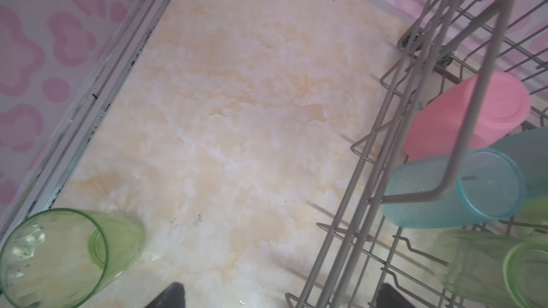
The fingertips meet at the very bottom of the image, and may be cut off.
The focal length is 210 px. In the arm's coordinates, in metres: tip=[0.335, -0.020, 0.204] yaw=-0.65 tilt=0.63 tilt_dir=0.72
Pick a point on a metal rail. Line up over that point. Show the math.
Metal rail: at (86, 115)
Going straight down, the gripper lands at: (255, 240)
Error right in the image ≈ -0.257 m
Error up in the image ≈ 0.176 m
Image right, in the arm's axes = (cos(yaw), sin(yaw)) = (cos(-0.65), sin(-0.65)) = (0.796, -0.605)
Image up, in the arm's axes = (-sin(yaw), cos(yaw)) = (0.605, 0.796)
Move = error right · image right + error up · image up = -0.257 · (0.796, -0.605) + 0.176 · (0.605, 0.796) = (-0.098, 0.296) m
Target = tip + move = (0.335, -0.020) + (-0.098, 0.296) = (0.237, 0.276) m
Length of the move = √((-0.098)² + 0.296²) = 0.312 m
Lined up before the move (within 0.02 m)? 0.312 ≥ 0.02, so no
